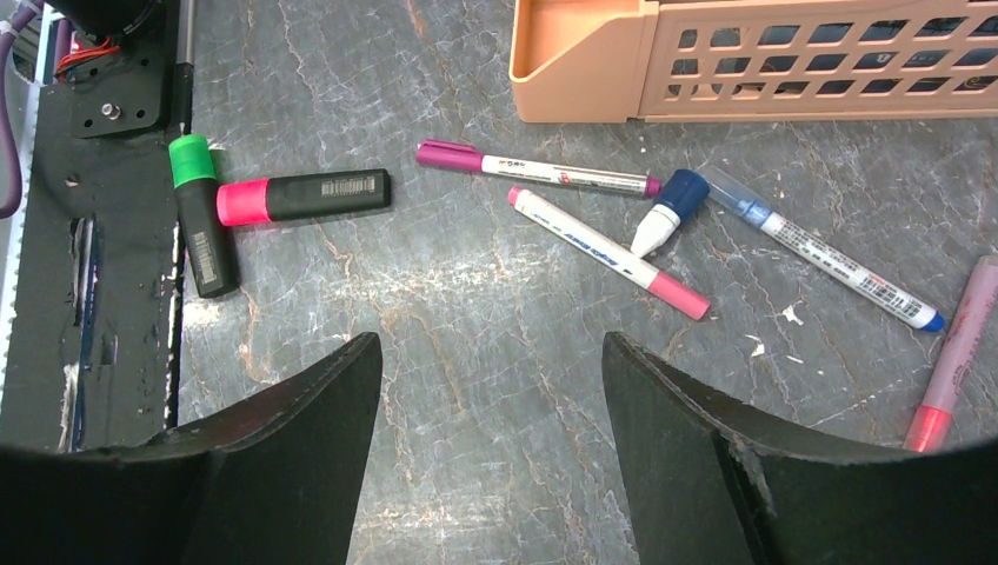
Which way, right or left in the image, would the pink-ended marker at (677, 294) be shoved if the purple marker at (438, 153) were pushed straight into it?
Right.
Assuming the lens faces north, is the pink-ended marker at (677, 294) west or east of the purple marker at (438, 153)?
East.
In an upside-down mirrored copy of this picture, flipped only top to bottom, which half holds the blue-capped marker at (684, 193): left or right?
Right.
